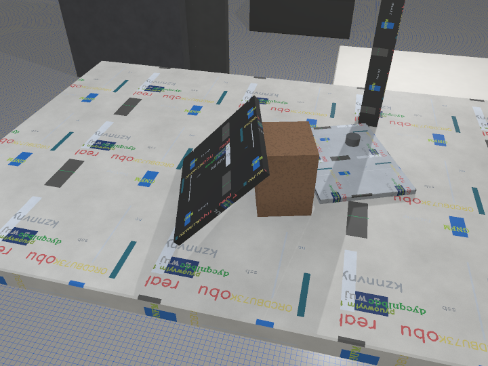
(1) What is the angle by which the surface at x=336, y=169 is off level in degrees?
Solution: 0
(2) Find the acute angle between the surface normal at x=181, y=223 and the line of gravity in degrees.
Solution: 45
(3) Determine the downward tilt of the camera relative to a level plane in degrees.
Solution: 38
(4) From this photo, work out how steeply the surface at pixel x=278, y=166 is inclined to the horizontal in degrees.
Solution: 90
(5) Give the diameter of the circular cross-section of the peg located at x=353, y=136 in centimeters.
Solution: 2.2
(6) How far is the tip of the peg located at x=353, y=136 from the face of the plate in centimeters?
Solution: 1.3
